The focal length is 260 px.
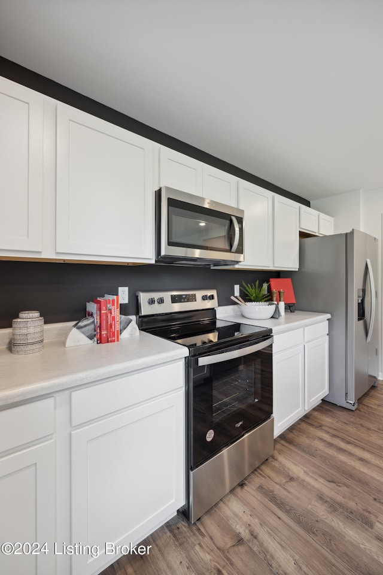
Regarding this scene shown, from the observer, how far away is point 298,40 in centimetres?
126

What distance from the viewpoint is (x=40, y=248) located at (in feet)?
3.94

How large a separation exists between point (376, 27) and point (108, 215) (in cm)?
158

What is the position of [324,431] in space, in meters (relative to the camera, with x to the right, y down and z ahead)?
(1.13, 1.22, 2.17)

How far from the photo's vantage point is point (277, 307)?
7.66 feet

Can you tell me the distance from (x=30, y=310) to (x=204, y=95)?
169cm

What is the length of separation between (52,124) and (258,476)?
92.4 inches

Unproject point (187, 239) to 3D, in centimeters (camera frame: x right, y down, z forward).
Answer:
(-3, -31, 166)

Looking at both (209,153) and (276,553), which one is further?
(209,153)

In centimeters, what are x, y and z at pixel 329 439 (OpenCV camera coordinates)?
(112, 123, 206)

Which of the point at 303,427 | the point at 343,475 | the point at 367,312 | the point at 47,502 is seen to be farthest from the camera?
the point at 367,312

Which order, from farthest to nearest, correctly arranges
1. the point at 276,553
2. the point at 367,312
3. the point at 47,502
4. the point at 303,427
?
the point at 367,312 > the point at 303,427 > the point at 276,553 > the point at 47,502

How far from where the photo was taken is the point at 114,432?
3.52 ft

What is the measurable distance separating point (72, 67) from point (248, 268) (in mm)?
1814

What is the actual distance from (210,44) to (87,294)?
5.03 feet

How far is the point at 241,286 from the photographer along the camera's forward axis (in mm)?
2707

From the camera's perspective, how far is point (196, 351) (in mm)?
1328

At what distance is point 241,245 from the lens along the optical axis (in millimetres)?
2000

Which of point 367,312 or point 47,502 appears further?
point 367,312

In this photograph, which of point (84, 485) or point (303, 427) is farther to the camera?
point (303, 427)

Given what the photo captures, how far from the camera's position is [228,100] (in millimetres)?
1683

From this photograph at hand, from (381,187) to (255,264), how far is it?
226 cm

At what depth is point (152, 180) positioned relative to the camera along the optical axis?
1.60 metres
